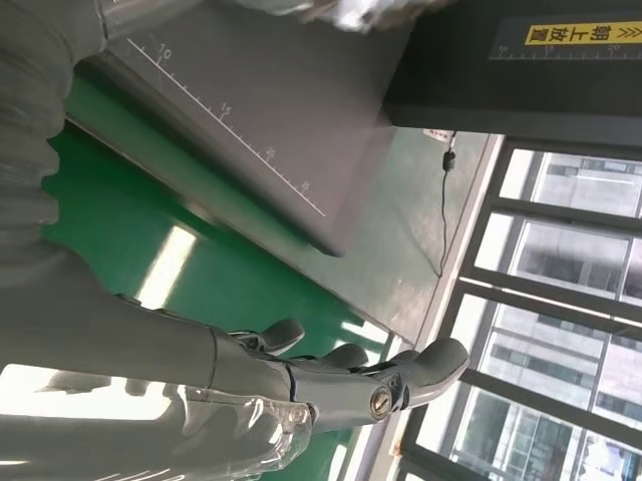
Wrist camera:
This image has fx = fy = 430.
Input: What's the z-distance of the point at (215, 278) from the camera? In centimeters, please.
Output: Depth: 35.1 centimeters.
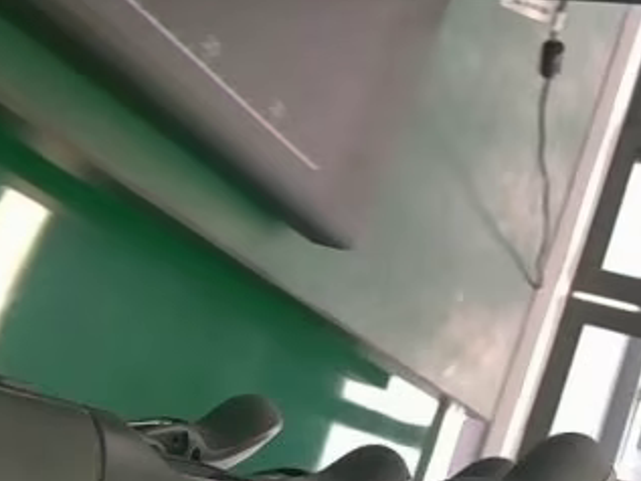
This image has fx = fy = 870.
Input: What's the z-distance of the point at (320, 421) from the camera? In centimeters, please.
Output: Depth: 52.4 centimeters.
